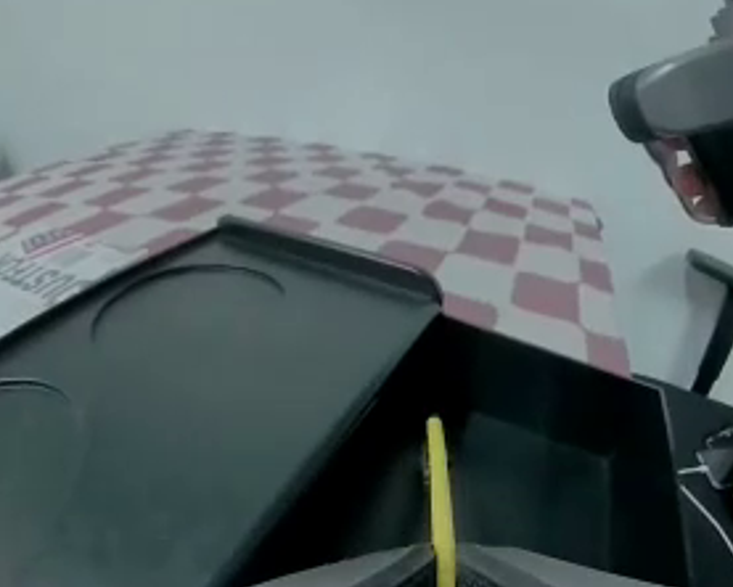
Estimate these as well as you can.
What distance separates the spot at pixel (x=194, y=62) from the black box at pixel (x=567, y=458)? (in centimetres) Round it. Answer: 113
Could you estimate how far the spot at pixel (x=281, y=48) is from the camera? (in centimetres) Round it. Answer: 83
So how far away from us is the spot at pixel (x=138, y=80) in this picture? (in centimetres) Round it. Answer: 101
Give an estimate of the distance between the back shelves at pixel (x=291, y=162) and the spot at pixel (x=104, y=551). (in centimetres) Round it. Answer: back shelves not visible
